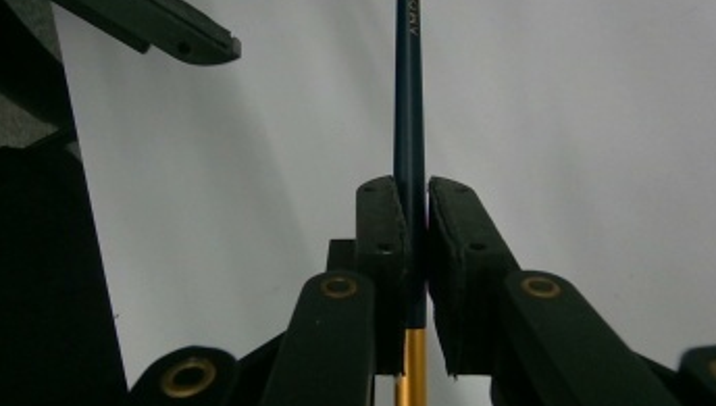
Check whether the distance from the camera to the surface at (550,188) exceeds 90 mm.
Yes
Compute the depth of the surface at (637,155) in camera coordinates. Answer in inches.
The camera is separated from the surface at (637,155) by 6.9 in.
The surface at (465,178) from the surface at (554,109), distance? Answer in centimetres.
A string stretched from the surface at (465,178) to the surface at (554,109) would measure 4.8 cm.
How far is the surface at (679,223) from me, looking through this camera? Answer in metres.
Along the camera's viewing axis, the surface at (679,223) is 0.168 m out.
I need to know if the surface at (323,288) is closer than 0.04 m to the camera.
No
